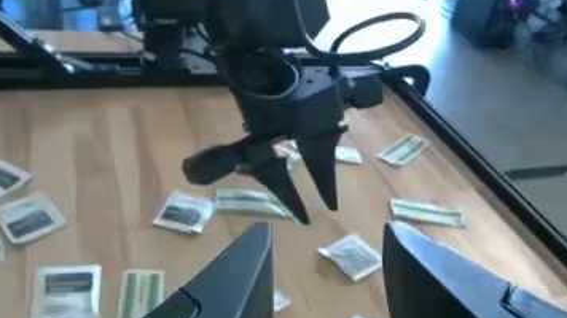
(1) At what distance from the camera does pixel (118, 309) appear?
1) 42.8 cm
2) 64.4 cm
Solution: 1)
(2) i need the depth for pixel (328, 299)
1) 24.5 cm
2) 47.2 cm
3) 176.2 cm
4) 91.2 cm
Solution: 2)
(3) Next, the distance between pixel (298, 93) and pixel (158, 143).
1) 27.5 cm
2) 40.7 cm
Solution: 1)
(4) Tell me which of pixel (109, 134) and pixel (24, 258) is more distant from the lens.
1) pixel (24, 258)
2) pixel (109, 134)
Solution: 2)
